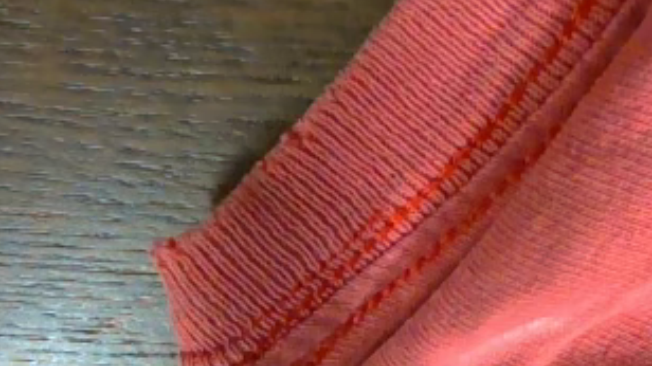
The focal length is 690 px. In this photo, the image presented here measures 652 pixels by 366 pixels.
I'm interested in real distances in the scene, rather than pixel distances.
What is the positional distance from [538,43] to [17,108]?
0.209 ft

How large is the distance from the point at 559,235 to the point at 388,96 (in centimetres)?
2.5

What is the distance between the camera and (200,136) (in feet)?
0.282

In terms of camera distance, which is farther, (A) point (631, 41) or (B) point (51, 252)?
(B) point (51, 252)

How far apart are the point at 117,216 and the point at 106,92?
1.6 centimetres

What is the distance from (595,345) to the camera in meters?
0.083

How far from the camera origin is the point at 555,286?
0.258 ft

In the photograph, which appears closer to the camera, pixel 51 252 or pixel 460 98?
pixel 460 98

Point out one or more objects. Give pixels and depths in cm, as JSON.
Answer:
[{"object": "ribbed collar", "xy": [358, 206], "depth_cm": 8.3}]

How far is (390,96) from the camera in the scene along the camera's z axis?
0.257 feet

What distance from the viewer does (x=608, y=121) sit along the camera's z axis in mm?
74

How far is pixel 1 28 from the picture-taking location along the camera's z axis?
0.087 m

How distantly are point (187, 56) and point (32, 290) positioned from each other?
1.66 inches

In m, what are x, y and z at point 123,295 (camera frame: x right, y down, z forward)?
(-0.027, 0.015, 0.097)

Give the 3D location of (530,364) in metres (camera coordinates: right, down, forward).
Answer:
(0.026, 0.023, 0.085)

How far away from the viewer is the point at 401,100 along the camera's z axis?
0.078 metres

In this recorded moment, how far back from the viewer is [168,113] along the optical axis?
0.282ft
